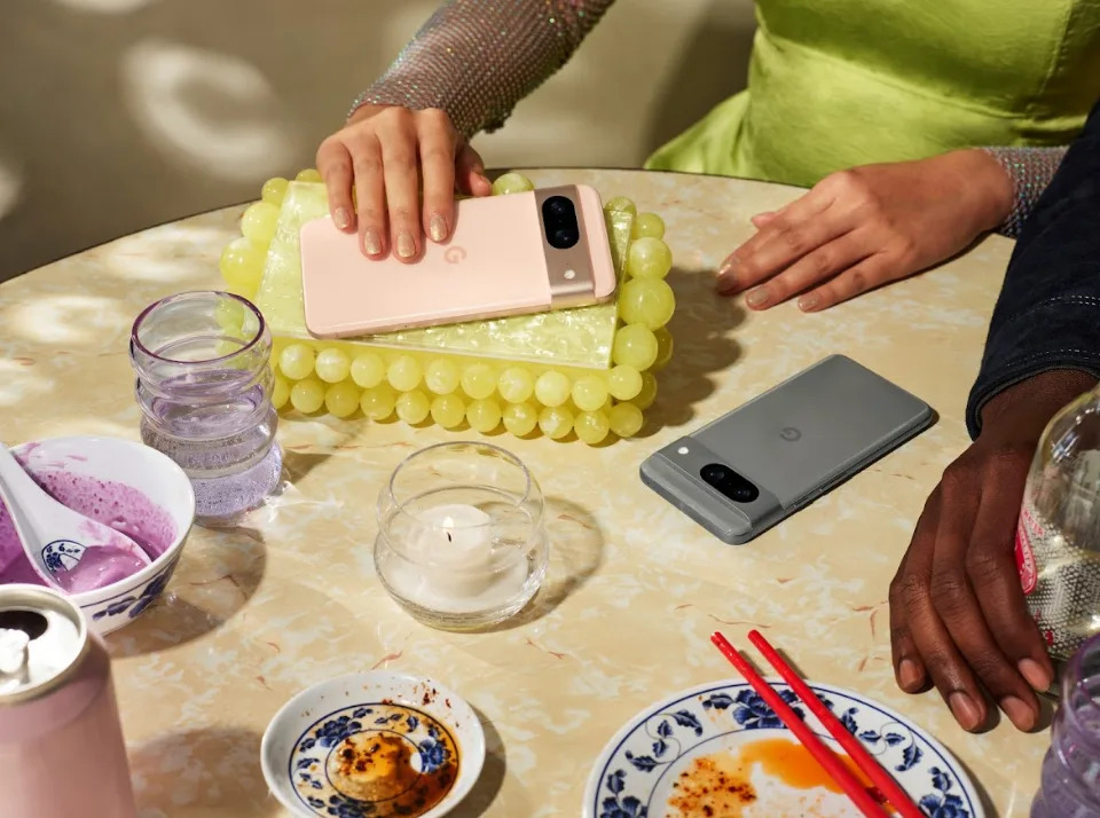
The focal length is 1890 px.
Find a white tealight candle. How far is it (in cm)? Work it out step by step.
Pixel: (455, 550)
Edge pixels: (449, 505), (461, 598)
Span in pixels = √((461 − 449)² + (598 − 505)²) = 94 px
Actual span ≈ 3.9 cm
Depth = focal length × actual span ÷ span in pixels = 1890 × 3.9 ÷ 94 = 78.4 cm
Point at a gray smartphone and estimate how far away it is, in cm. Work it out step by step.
Pixel: (784, 447)
Edge pixels: (667, 500), (910, 394)
Span in pixels = √((910 − 667)² + (500 − 394)²) = 265 px
Actual span ≈ 12.1 cm
Depth = focal length × actual span ÷ span in pixels = 1890 × 12.1 ÷ 265 = 86.3 cm
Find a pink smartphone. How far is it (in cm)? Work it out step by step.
Pixel: (464, 267)
Edge pixels: (304, 295), (609, 242)
Span in pixels = √((609 − 304)² + (295 − 242)²) = 310 px
Actual span ≈ 14.4 cm
Depth = focal length × actual span ÷ span in pixels = 1890 × 14.4 ÷ 310 = 87.8 cm
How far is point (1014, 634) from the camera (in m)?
0.753
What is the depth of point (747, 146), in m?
1.281
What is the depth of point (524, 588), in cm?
79.3
